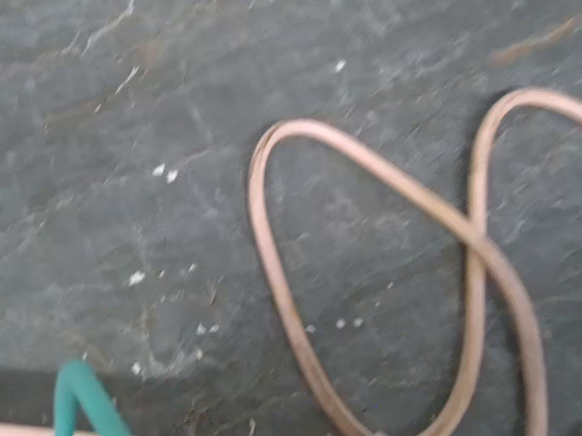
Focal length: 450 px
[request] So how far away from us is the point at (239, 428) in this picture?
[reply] 17.7 centimetres
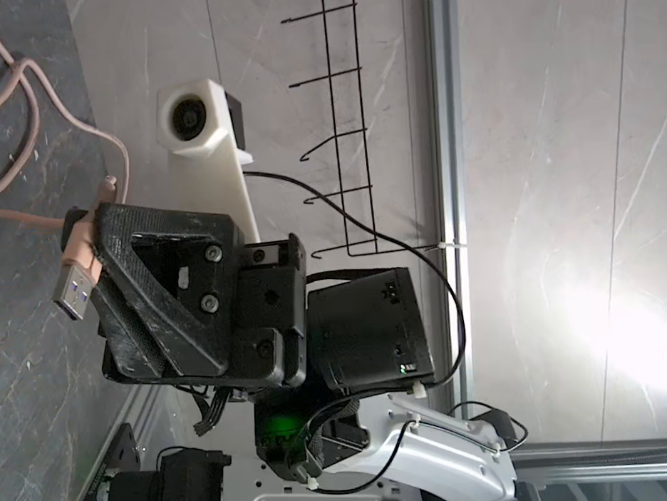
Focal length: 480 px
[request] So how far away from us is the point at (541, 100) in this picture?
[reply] 73.2 centimetres
